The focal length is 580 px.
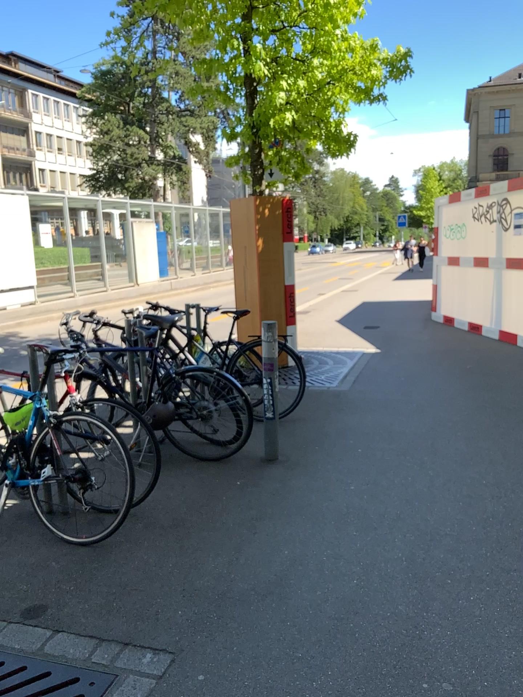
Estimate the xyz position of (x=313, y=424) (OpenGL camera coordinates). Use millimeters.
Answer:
(409, -632, -4723)

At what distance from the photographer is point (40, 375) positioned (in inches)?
126

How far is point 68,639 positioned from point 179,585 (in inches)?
19.5

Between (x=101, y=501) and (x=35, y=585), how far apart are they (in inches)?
32.9

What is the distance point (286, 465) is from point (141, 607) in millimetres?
1631

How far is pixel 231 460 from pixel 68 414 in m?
1.31

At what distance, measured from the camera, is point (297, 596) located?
7.93 feet

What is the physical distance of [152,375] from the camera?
12.8 feet

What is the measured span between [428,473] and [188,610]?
1828 millimetres

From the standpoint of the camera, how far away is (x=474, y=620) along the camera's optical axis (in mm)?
2203

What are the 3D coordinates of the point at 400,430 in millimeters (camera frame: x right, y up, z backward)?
(1046, -636, -4441)

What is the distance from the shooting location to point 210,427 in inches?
156

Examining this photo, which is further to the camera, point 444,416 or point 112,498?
point 444,416

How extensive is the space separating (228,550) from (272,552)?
21 cm

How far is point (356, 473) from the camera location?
12.0ft

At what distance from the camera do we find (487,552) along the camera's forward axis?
2.66 m

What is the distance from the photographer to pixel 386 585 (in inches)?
96.5

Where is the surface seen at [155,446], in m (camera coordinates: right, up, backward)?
(-0.59, -0.55, -3.21)

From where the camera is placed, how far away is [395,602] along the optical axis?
234cm
